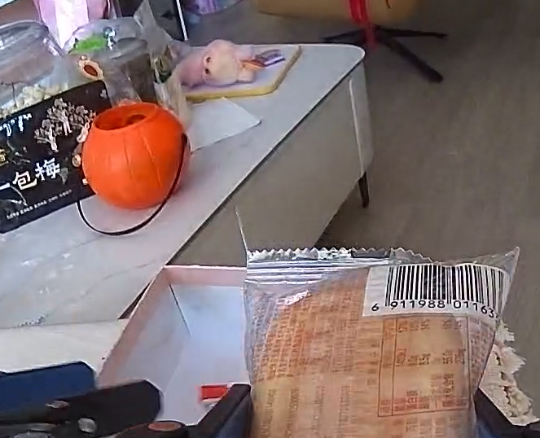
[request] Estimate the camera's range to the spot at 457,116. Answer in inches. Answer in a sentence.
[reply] That's 69.5 in.
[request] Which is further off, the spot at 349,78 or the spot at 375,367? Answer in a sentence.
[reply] It would be the spot at 349,78.
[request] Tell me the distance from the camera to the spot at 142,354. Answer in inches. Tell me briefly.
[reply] Close to 14.3 in.
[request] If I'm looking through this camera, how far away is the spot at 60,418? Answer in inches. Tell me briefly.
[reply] Roughly 8.3 in.
